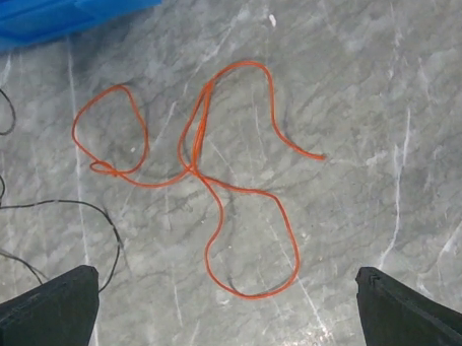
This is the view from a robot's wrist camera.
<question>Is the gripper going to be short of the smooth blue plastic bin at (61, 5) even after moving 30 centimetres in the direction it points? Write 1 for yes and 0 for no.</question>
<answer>0</answer>
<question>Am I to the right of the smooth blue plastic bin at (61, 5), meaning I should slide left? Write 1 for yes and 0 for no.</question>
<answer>1</answer>
